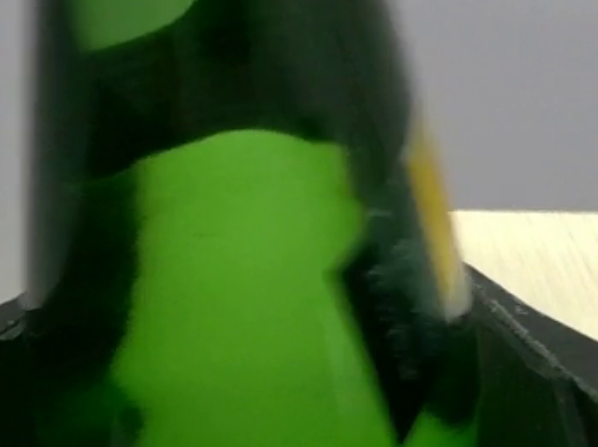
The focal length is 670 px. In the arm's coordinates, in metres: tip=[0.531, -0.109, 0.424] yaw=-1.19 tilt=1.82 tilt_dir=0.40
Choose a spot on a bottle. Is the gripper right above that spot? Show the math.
Bottle: pixel (252, 338)
Going straight down, the gripper lands at: (267, 422)
Gap right in the image ~ -0.003 m
Gap up in the image ~ -0.056 m, ignoring height (the point only appears above the landing spot because of the viewpoint)
Image right, in the arm's axes = (cos(yaw), sin(yaw)) = (cos(-1.19), sin(-1.19)) = (0.372, -0.928)
Image up, in the arm's axes = (-sin(yaw), cos(yaw)) = (0.928, 0.372)
Move = gap right * image right + gap up * image up = -0.003 * (0.372, -0.928) + (-0.056) * (0.928, 0.372) = (-0.053, -0.018) m
New position = tip + move = (0.531, -0.109) + (-0.053, -0.018) = (0.478, -0.127) m
Distance to move = sqrt((-0.053)**2 + (-0.018)**2) = 0.056 m
Lined up (within 0.02 m)? 0.056 >= 0.02, so no
